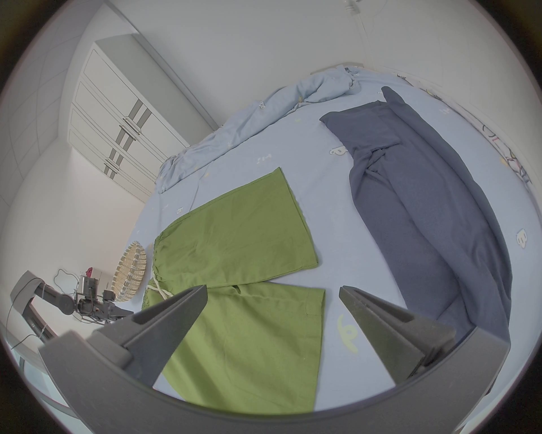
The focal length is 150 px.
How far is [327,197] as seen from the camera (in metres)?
0.254

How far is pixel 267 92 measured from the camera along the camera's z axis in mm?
1162

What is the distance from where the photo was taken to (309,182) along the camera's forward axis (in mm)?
293

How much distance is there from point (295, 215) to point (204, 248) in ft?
0.728

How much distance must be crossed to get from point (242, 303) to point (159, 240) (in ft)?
1.393

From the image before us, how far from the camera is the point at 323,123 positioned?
0.394 meters

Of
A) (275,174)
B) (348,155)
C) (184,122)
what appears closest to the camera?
(348,155)

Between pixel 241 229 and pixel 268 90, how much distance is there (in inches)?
58.95

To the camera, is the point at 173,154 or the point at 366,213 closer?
the point at 366,213

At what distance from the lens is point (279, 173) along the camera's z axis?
0.352 meters

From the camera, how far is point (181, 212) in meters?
0.526

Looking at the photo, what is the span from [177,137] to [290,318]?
1.502 m

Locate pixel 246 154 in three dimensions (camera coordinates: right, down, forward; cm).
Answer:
(-8.9, -22.7, 50.8)

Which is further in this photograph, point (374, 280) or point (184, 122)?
point (184, 122)

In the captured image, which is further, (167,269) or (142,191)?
(142,191)

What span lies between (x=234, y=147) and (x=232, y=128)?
123mm

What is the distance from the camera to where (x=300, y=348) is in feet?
0.474

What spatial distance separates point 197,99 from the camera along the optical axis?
3.883 ft

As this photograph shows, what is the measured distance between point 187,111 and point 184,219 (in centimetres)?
138.7

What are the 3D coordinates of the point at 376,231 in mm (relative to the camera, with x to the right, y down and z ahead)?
(152, 21, 182)

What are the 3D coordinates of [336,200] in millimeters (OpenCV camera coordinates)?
(116, -28, 242)

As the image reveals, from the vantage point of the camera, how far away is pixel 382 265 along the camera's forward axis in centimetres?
15.8

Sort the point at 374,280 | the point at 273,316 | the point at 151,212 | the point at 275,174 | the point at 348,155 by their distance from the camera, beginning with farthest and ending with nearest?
the point at 151,212 > the point at 275,174 > the point at 348,155 > the point at 273,316 > the point at 374,280
